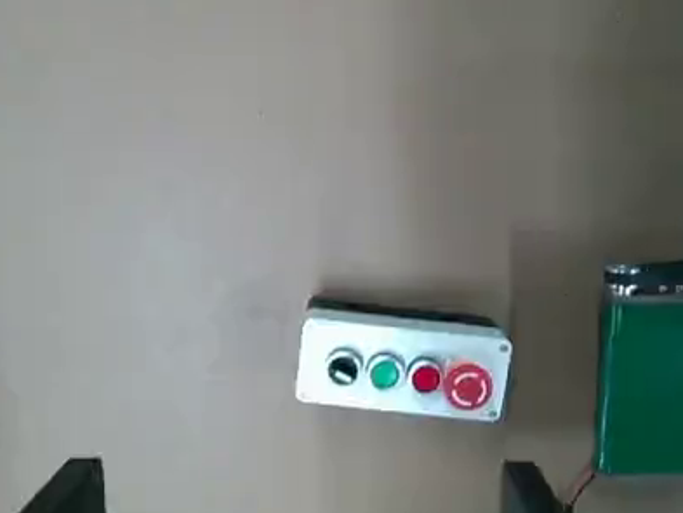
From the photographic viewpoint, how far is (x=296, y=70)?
566 mm

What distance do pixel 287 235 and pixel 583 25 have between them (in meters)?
0.308

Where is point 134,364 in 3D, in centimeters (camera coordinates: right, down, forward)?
(-18.8, 9.8, 61.4)

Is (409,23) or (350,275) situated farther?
(350,275)

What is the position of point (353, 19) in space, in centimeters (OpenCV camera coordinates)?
(1.0, -19.7, 55.9)

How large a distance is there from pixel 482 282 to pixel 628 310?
0.405 feet

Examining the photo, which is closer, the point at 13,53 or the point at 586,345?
the point at 13,53

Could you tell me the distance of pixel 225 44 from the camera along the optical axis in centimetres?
56.1

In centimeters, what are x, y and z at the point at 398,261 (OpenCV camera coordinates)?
(5.1, 0.5, 59.9)

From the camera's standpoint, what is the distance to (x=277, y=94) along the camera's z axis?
570mm

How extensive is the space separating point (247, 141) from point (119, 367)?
237 millimetres

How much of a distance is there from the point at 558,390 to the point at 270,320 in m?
0.274

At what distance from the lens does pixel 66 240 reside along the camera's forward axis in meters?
0.591

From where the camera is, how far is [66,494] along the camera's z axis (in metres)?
0.125

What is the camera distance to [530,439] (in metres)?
0.634

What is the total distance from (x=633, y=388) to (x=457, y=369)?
0.156 metres

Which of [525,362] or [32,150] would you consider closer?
[32,150]

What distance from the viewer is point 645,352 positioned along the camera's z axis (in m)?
0.556

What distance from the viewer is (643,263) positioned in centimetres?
56.4

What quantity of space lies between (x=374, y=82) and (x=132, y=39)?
0.671 ft

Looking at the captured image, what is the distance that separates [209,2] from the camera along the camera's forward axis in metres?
0.555
